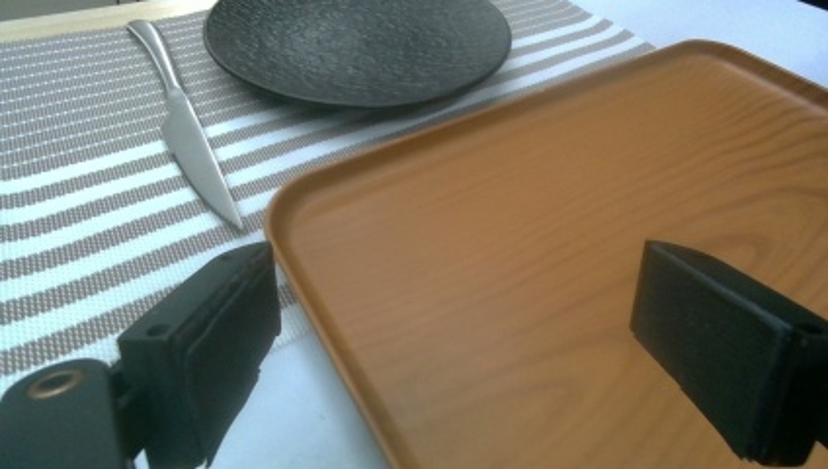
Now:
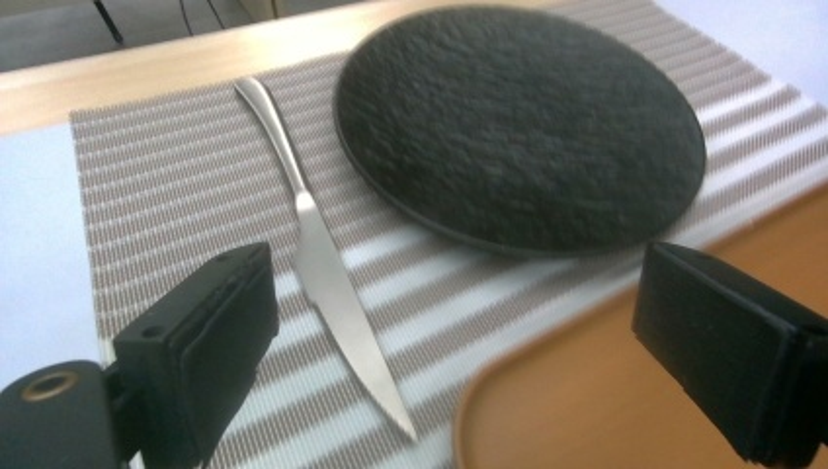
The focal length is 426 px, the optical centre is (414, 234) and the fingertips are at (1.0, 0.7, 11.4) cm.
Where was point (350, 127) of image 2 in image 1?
[217, 41]
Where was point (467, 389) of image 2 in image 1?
[276, 195]
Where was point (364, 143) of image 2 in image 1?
[229, 50]
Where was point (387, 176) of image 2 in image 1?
[246, 70]
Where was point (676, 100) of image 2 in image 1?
[488, 5]
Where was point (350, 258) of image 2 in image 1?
[212, 131]
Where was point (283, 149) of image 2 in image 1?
[164, 64]
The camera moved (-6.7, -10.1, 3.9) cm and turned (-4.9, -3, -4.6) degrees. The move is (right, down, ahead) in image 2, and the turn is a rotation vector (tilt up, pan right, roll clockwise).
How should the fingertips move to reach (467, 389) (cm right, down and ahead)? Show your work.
Same point in image 1: (276, 195)
Lens distortion: small
Without the rotation = (276, 195) rotated by (4.9, 3, 4.6) degrees = (304, 149)
Shift in y = 149 - 389 = -240 px
Pixels from centre = 149 - 234 = -85 px
Depth = (focal length * move down - pixels from centre * move ahead) / shift = (426 * (-10.1) - (-85) * 3.9) / (-240) = (-4302.6 - (-331.5)) / (-240) = -3971.1 / (-240) = 16.5 cm
Right of the camera = (x - centre x) * depth / focal length = (467 - 414) * 16.5 / 426 = 2.1 cm
Down from the camera = (y - centre y) * depth / focal length = (389 - 234) * 16.5 / 426 = 6.0 cm
Offset = (right, down, depth) - fingertips = (2.1, 6.0, 16.5) - (1.0, 0.7, 11.4) = (1.1, 5.3, 5.1) cm
Between the fingers? no
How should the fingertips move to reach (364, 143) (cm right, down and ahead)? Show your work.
Same point in image 1: (229, 50)
Lens distortion: small
Without the rotation = (229, 50) rotated by (4.9, 3, 4.6) degrees = (265, -5)
Shift in y = -5 - 143 = -148 px
Pixels from centre = -5 - 234 = -239 px
Depth = (focal length * move down - pixels from centre * move ahead) / shift = (426 * (-10.1) - (-239) * 3.9) / (-148) = (-4302.6 - (-932.1)) / (-148) = -3370.5 / (-148) = 22.8 cm
Right of the camera = (x - centre x) * depth / focal length = (364 - 414) * 22.8 / 426 = -2.7 cm
Down from the camera = (y - centre y) * depth / focal length = (143 - 234) * 22.8 / 426 = -4.9 cm
Offset = (right, down, depth) - fingertips = (-2.7, -4.9, 22.8) - (1.0, 0.7, 11.4) = (-3.7, -5.6, 11.4) cm
Between the fingers? no
